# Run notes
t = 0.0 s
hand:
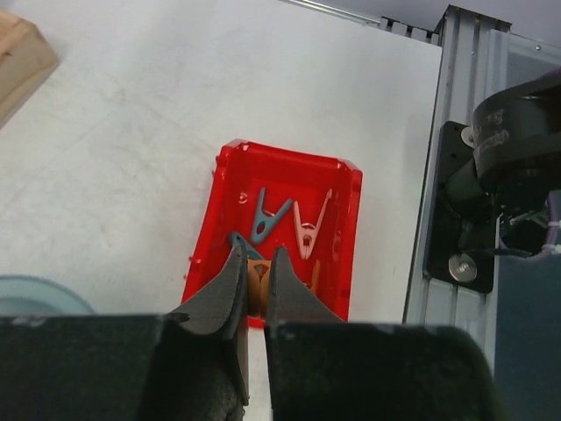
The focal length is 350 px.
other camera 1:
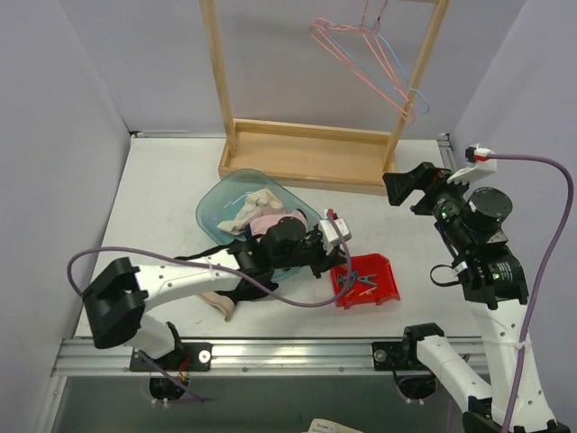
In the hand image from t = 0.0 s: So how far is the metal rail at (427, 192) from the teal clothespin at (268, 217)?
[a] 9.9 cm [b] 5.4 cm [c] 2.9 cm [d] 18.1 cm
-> [d]
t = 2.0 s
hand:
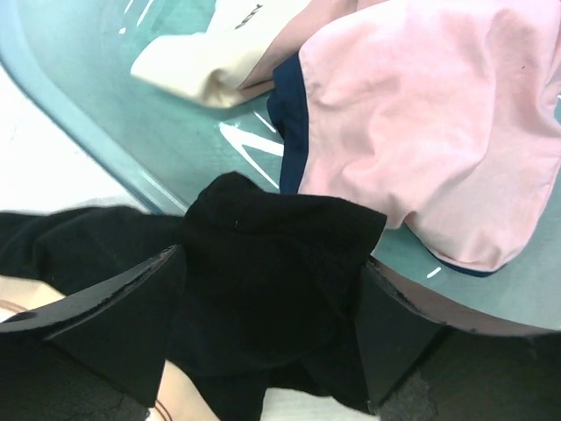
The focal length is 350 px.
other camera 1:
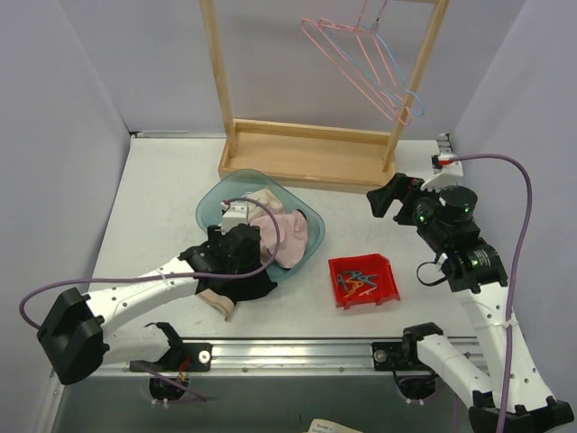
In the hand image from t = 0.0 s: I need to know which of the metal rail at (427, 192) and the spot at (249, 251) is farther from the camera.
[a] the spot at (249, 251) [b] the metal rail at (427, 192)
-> [b]
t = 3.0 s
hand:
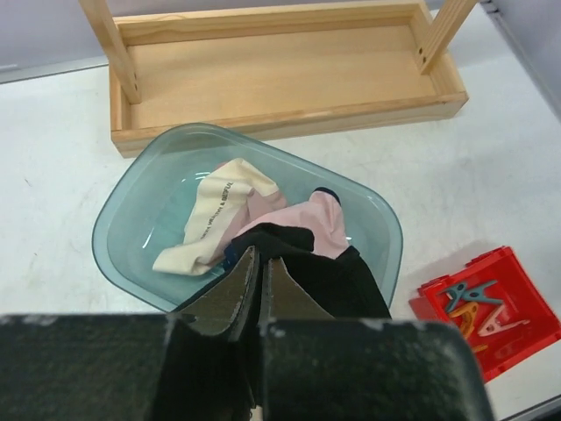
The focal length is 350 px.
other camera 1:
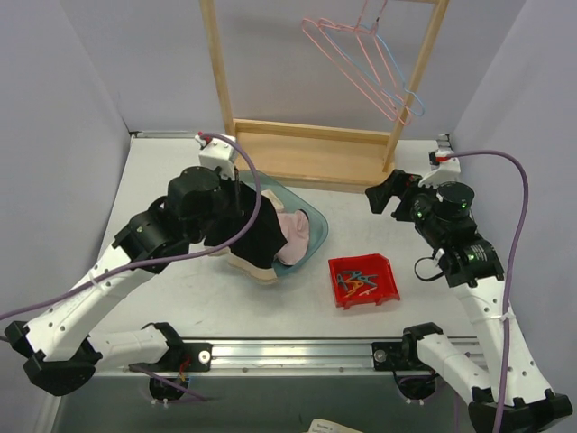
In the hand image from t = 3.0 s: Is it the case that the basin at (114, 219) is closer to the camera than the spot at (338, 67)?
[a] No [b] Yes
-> [b]
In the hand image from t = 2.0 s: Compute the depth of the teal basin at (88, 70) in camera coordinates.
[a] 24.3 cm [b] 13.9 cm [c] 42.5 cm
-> [a]
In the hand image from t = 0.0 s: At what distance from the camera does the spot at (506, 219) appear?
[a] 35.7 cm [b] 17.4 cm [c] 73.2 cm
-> [a]
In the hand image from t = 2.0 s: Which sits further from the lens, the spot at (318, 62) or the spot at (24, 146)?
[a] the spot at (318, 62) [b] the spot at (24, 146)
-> [b]
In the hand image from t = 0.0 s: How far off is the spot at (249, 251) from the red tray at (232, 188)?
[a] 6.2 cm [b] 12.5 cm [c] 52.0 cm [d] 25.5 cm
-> [a]
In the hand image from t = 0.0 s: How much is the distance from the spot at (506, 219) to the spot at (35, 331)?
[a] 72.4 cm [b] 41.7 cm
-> [b]
